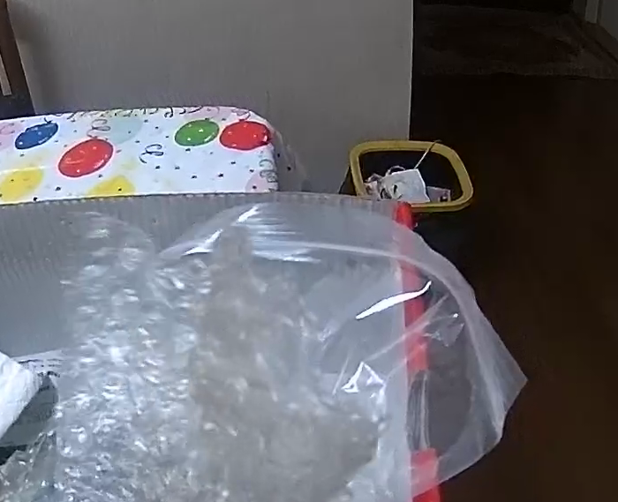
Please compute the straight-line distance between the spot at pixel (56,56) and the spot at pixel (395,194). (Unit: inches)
28.4 in
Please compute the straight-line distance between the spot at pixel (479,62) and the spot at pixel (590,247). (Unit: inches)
40.8 in
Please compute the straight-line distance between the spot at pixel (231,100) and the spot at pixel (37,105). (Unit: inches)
15.8 in
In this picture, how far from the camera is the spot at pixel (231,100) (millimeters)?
1320 mm
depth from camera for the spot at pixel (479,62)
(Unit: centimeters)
235.1 cm
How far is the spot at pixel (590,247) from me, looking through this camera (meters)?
1.575 m
